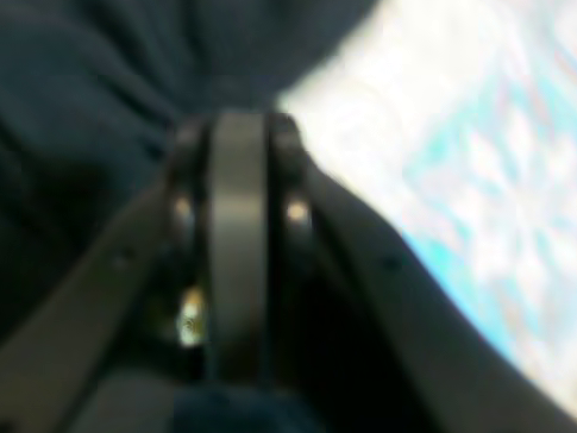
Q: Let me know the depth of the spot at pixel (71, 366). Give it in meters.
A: 0.07 meters
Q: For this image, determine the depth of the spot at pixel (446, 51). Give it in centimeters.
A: 23 centimeters
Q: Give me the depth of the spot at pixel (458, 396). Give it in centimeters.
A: 6 centimeters
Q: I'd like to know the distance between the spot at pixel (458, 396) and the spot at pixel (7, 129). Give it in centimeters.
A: 13 centimeters
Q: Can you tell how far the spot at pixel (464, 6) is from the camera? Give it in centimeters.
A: 23 centimeters
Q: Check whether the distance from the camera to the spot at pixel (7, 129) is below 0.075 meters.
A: no
